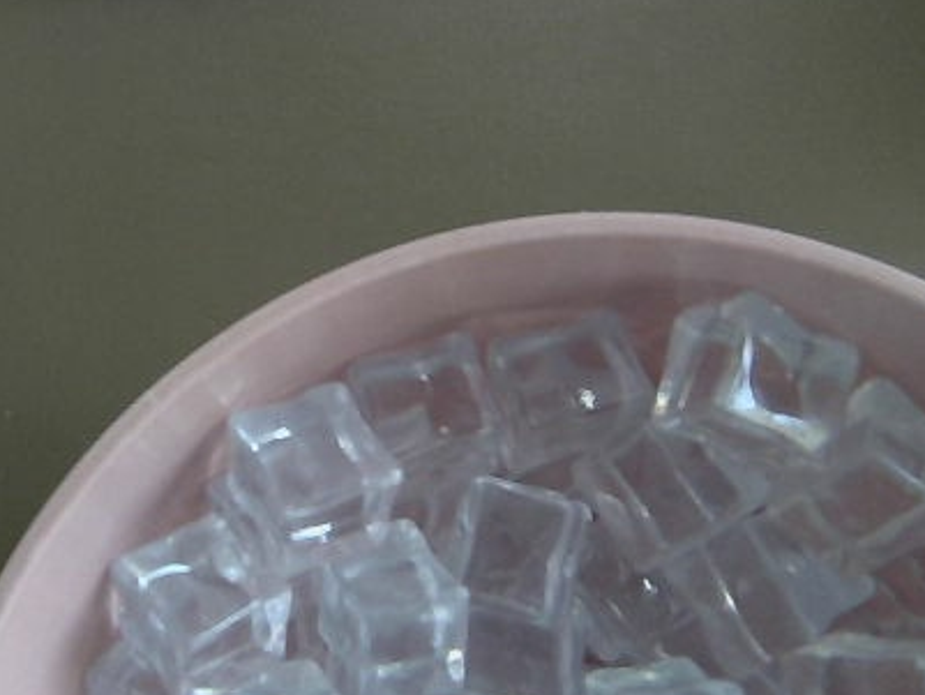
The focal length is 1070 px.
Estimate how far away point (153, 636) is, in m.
0.178
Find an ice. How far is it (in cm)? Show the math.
Pixel: (201, 606)
Edge pixels: (154, 541), (251, 670)
Apparent size = √((251 - 154)² + (670 - 541)²) = 161 px
True size ≈ 2.7 cm
Depth = focal length · true size / apparent size = 1070 · 2.7 / 161 = 17.9 cm
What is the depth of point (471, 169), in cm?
26.1
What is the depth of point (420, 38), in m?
0.267
